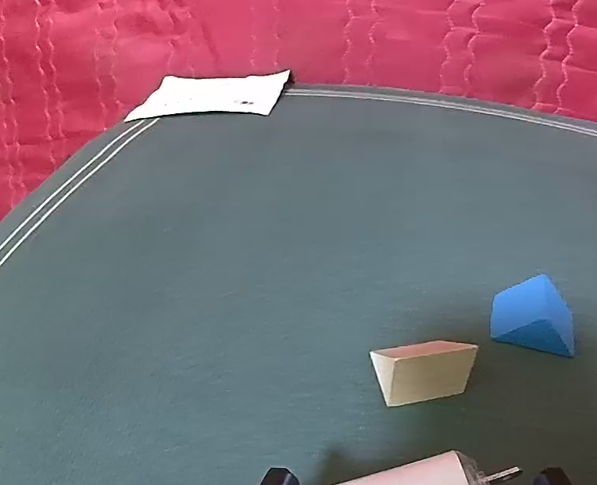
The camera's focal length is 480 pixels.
- Is the spot at x=407, y=398 nearer the camera than the spot at x=475, y=140, or is it the reverse? Answer in a sentence.
- The closer one is the spot at x=407, y=398.
- Is the spot at x=385, y=138 nearer the camera than the spot at x=78, y=403, or is it the reverse? Answer in a sentence.
- The closer one is the spot at x=78, y=403.
- Is the spot at x=317, y=419 nearer the camera than the spot at x=459, y=164, or is it the reverse? Answer in a sentence.
- The closer one is the spot at x=317, y=419.
- distance the spot at x=459, y=164 and the spot at x=78, y=403
Answer in a sentence.
- I'd say 282 mm.
- I want to know how far the spot at x=385, y=138 is from the spot at x=317, y=419. Answer in a sentence.
- It comes to 258 mm.
- In the actual world, the spot at x=475, y=140 is how far from the spot at x=261, y=126? Answer in a sentence.
- I get 176 mm.
- I'd like the distance from the camera to the spot at x=261, y=126. Tell me briefly.
- 401 mm.
